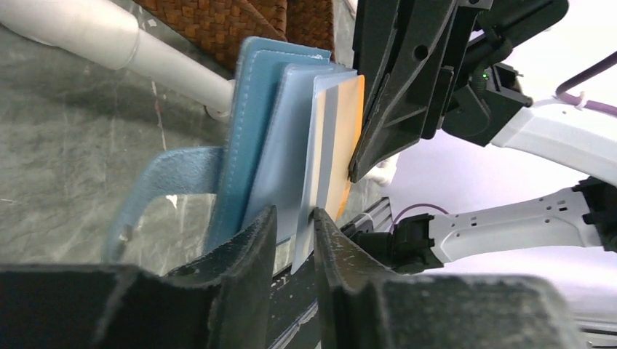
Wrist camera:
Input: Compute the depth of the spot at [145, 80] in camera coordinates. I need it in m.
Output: approx. 0.244 meters
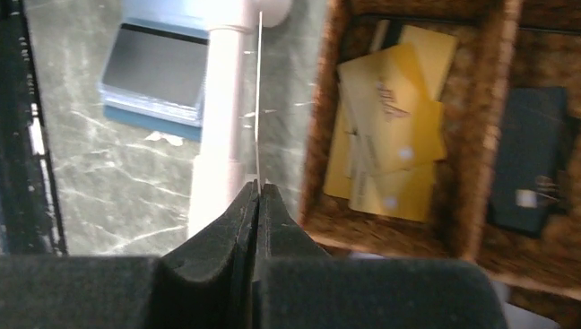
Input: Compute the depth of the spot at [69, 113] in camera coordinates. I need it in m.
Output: approx. 0.345 meters
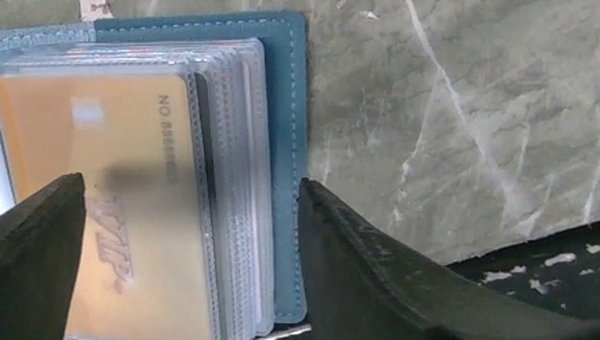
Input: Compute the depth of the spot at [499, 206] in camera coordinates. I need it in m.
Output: approx. 0.202 meters
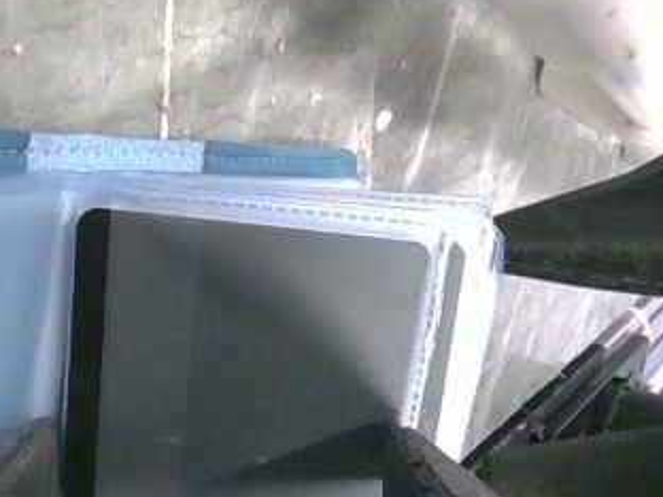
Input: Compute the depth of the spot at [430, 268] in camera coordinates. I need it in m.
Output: approx. 0.142 meters
